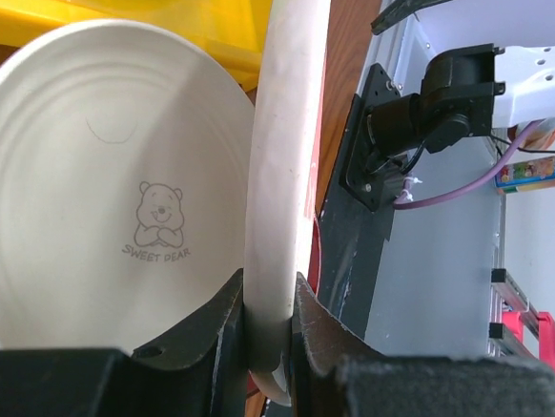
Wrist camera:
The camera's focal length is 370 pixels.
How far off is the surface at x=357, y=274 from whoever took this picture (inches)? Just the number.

15.9

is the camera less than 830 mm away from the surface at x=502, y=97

yes

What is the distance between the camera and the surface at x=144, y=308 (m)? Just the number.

0.195

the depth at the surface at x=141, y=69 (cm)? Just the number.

19.4

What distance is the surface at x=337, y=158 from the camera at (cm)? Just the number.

41.3

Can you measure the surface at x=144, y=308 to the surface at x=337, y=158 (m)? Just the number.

0.279

